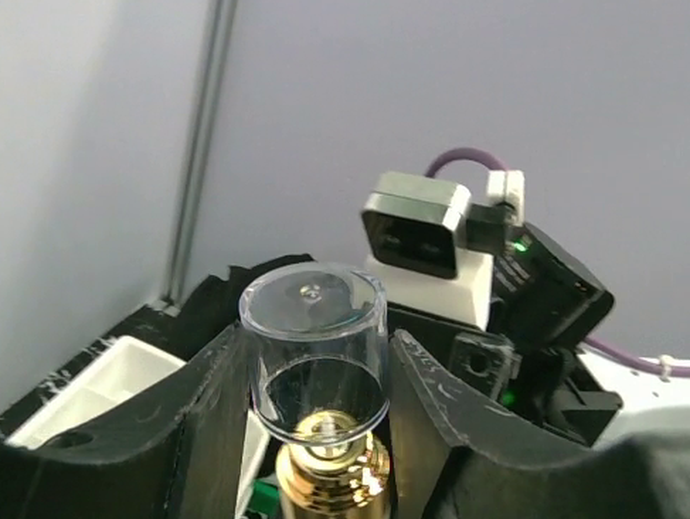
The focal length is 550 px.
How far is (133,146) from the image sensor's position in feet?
2.49

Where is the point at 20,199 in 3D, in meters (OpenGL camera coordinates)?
(-0.358, 0.067, -0.593)

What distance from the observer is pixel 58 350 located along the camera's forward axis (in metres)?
0.78

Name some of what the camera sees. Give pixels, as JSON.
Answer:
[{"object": "clear cap", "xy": [315, 335]}]

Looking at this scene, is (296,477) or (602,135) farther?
(602,135)

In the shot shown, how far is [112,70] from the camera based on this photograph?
2.146 ft

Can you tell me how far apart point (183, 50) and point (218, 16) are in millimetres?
79

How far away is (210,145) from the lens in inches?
35.65

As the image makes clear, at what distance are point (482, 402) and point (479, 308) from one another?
0.16m

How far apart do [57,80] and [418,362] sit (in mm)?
603

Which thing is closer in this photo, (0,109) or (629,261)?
(0,109)

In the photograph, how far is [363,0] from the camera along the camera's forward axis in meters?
0.76

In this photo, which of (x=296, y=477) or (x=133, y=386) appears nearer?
(x=296, y=477)

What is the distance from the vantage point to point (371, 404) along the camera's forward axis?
12.5 centimetres

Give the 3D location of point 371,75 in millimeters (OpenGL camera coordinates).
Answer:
(38, 261, -792)

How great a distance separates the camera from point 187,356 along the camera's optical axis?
0.68 meters

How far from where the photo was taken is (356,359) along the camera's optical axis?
118mm

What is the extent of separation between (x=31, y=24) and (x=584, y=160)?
67.4 centimetres
